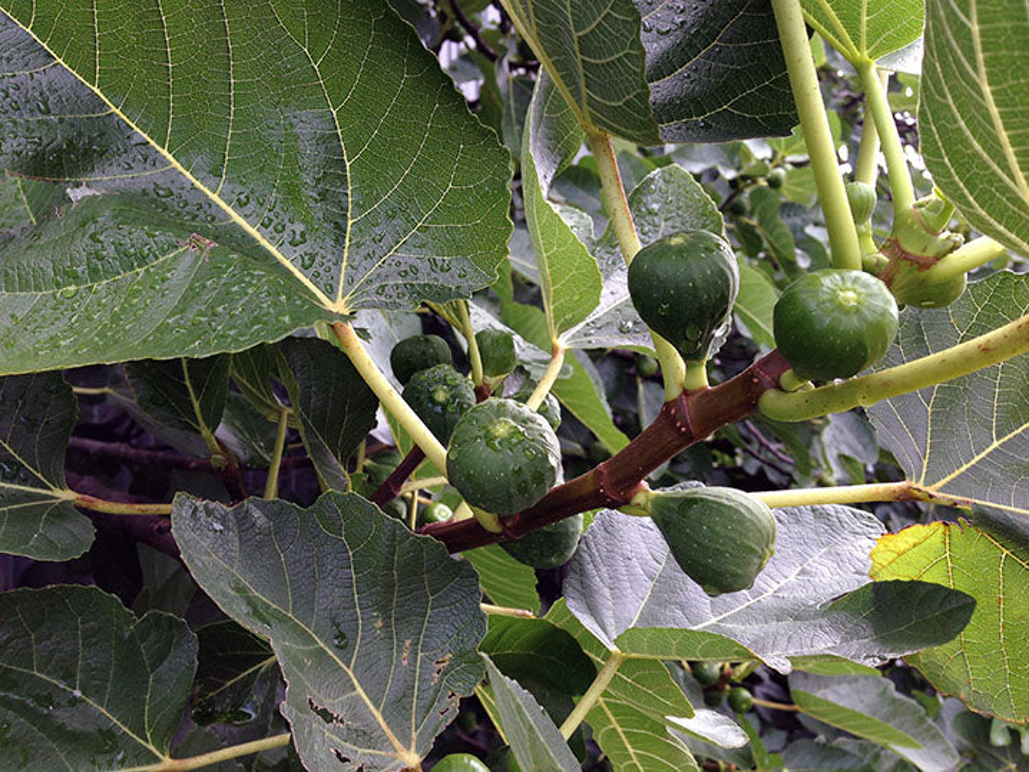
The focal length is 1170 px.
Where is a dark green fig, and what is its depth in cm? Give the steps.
Pixel: (687, 290)
Opposite edges: (678, 234), (695, 360)
Size in the image = √((695 - 678)² + (360 - 234)²) = 127 px
Actual size ≈ 4.0 cm
Distance = focal length × actual size / size in the image = 1170 × 4.0 / 127 = 36.9 cm
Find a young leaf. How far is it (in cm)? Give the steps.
Pixel: (766, 612)
Opposite edges: (565, 586), (972, 603)
Size in the image = √((972 - 565)² + (603 - 586)²) = 407 px
Actual size ≈ 16.1 cm
Distance = focal length × actual size / size in the image = 1170 × 16.1 / 407 = 46.3 cm
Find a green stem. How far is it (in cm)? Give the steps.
Pixel: (632, 247)
Opposite edges: (595, 132), (678, 393)
Size in the image = √((678 - 595)² + (393 - 132)²) = 274 px
Actual size ≈ 9.5 cm
Distance = focal length × actual size / size in the image = 1170 × 9.5 / 274 = 40.6 cm
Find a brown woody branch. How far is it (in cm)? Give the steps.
Pixel: (631, 460)
Opposite edges: (453, 552), (788, 368)
Size in the image = √((788 - 453)² + (552 - 368)²) = 382 px
Actual size ≈ 12.2 cm
Distance = focal length × actual size / size in the image = 1170 × 12.2 / 382 = 37.4 cm
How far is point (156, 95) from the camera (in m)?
0.374
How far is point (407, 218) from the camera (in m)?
0.411
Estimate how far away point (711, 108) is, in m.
0.414
